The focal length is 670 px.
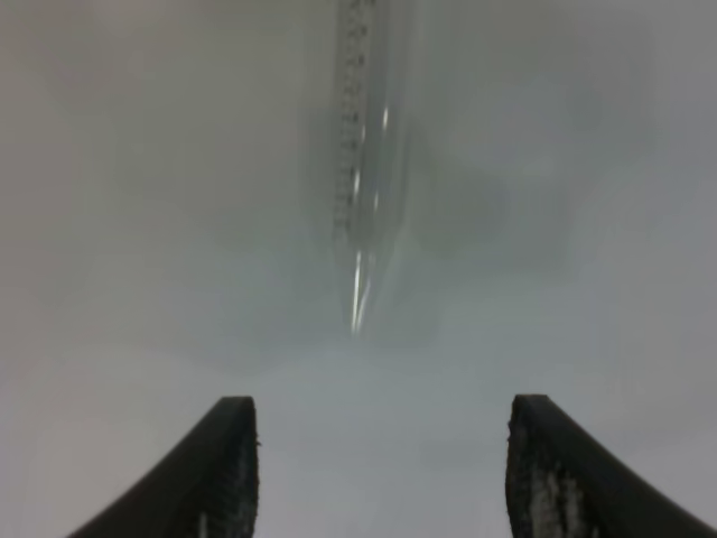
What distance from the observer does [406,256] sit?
0.580ft

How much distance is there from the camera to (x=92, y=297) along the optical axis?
178mm

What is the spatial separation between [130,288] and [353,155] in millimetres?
68

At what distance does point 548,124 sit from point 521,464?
0.317 feet

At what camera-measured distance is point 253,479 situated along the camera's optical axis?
116 millimetres

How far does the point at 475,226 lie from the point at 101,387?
107 mm

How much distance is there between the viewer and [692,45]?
0.565ft

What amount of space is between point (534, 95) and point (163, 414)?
0.419 ft

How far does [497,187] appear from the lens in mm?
175

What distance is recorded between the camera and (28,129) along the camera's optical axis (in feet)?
0.575

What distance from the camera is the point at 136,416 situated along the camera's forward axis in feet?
0.593

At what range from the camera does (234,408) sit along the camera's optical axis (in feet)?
0.359

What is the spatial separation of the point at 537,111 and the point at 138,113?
102 mm

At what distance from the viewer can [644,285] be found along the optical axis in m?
0.177

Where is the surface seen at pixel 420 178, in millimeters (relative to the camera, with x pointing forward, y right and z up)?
(175, 17, 25)

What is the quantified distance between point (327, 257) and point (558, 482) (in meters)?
0.096

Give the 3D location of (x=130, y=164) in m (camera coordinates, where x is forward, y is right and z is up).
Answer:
(0.176, -0.058, 0.028)

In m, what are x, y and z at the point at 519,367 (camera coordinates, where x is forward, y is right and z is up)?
(0.179, 0.043, -0.025)
